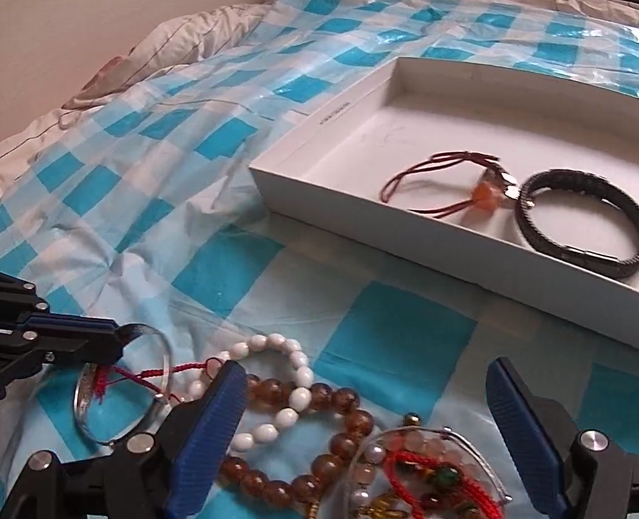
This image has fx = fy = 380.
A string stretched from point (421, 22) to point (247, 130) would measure 15.4 inches.
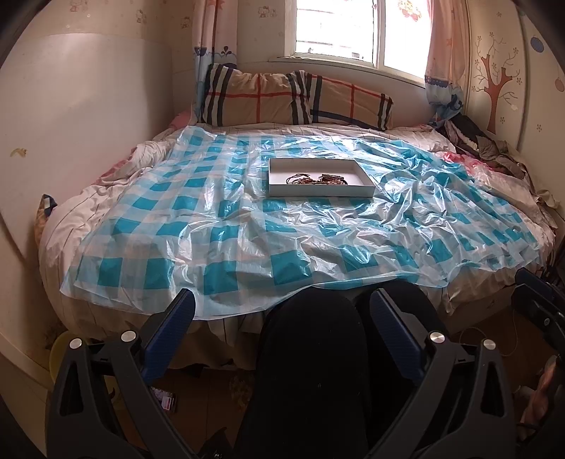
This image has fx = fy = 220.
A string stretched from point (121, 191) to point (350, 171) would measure 28.6 inches.
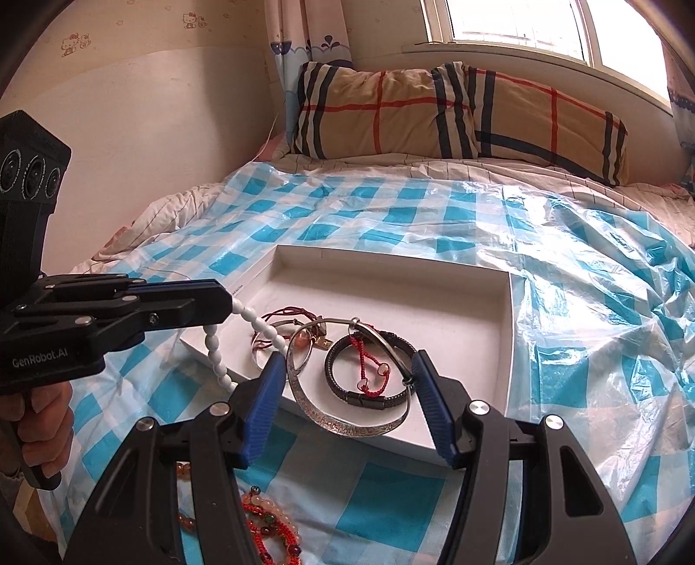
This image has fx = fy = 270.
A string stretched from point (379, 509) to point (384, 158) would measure 32.6 inches.
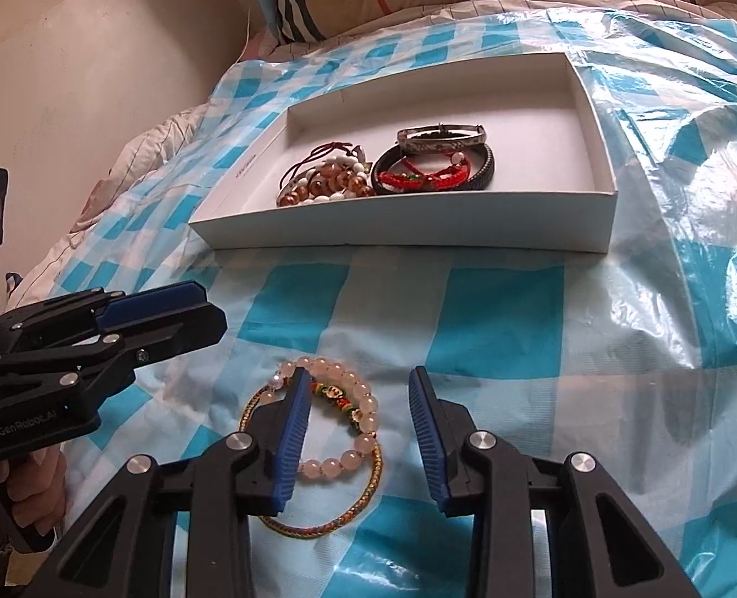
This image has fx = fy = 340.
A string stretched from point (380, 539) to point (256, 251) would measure 7.9 inches.
